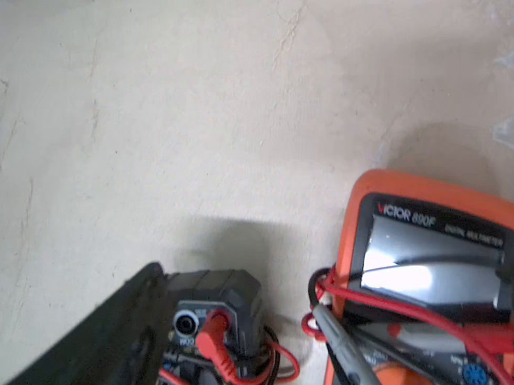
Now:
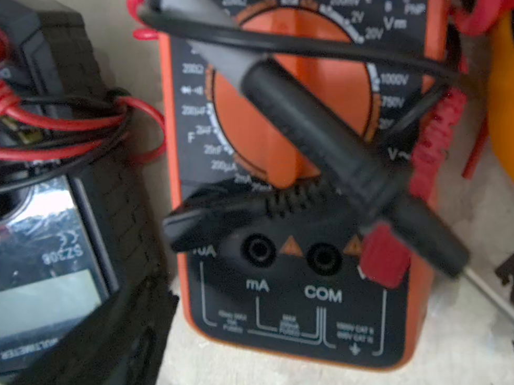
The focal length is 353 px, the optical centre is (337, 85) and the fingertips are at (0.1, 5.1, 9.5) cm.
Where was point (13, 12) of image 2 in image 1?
[238, 300]
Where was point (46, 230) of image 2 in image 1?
out of view
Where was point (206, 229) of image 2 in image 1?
out of view
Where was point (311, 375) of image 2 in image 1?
out of view
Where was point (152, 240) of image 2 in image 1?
out of view
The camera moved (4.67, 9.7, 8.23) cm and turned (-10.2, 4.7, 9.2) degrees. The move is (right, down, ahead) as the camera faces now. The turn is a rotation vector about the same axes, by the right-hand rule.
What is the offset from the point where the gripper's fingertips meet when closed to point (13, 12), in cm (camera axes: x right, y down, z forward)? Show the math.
Same point in image 1: (238, 300)
Lens distortion: small
With the camera's turn undone = (238, 300) rotated by (10.2, -4.7, -9.2) degrees = (245, 239)
Parallax in x = 245 - 13 = 232 px
Pixels from centre = 245 - 337 = -92 px
Depth = (focal length * move right - pixels from centre * move ahead) / parallax = (353 * 4.67 - (-92) * 8.23) / 232 = (1648.51 - (-757.16)) / 232 = 2405.67 / 232 = 10.4 cm
Right of the camera: about -9.6 cm
Down from the camera: about -2.0 cm
Offset = (right, down, depth) - fingertips = (-9.6, -2.0, 10.4) - (0.1, 5.1, 9.5) = (-9.7, -7.1, 0.9) cm
If I closed now, would that point be between the fingertips? no
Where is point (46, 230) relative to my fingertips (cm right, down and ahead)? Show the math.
Same point in image 1: out of view, so can't triangulate
Depth: about 11.5 cm
Right of the camera: about -9.5 cm
Down from the camera: about 4.4 cm
Offset = (right, down, depth) - fingertips = (-9.5, 4.4, 11.5) - (0.1, 5.1, 9.5) = (-9.6, -0.7, 2.0) cm
If I closed now, would that point be between the fingertips? no
